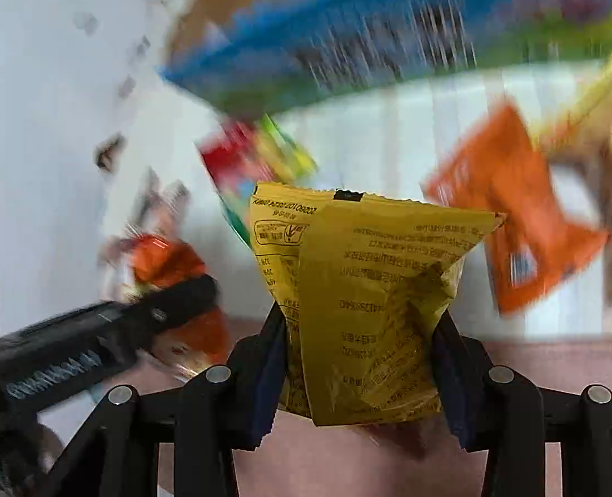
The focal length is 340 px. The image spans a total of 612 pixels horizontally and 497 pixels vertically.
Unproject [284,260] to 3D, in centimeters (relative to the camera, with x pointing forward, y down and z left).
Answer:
(10.0, 0.4, 0.6)

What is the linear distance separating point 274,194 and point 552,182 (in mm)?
171

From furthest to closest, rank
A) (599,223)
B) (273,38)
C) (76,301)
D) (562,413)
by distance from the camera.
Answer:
1. (76,301)
2. (273,38)
3. (599,223)
4. (562,413)

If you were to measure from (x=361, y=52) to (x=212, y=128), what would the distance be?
21.7cm

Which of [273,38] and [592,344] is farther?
[273,38]

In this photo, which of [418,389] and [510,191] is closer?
[418,389]

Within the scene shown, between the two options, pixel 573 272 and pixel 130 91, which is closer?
pixel 573 272

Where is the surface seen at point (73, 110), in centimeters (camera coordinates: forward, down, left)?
(87.4, -41.8, 79.1)

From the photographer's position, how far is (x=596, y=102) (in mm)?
129

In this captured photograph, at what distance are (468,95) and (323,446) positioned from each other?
297 mm

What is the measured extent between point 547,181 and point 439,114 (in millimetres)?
94

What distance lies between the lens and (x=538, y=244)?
15.9 centimetres

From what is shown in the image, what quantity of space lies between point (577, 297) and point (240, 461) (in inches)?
13.43

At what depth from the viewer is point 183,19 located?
0.253 m

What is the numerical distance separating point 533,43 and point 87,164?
117.7cm

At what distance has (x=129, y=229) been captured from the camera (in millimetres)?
445

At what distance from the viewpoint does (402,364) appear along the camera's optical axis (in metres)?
0.100

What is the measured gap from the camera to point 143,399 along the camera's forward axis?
74mm

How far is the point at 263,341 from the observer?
0.096 metres

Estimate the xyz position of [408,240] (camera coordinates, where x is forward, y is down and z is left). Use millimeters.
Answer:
(81, -2, -25)

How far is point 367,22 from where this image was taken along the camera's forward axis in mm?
165

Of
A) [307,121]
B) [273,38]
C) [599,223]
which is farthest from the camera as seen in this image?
[307,121]

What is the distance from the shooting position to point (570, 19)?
0.377 feet
